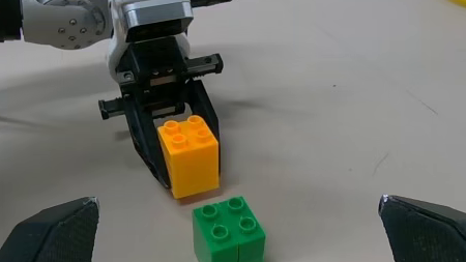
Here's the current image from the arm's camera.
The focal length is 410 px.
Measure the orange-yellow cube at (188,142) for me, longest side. About 4.7 centimetres
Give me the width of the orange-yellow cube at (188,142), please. About 3.3 centimetres
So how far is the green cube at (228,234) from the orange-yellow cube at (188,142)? About 7.2 centimetres
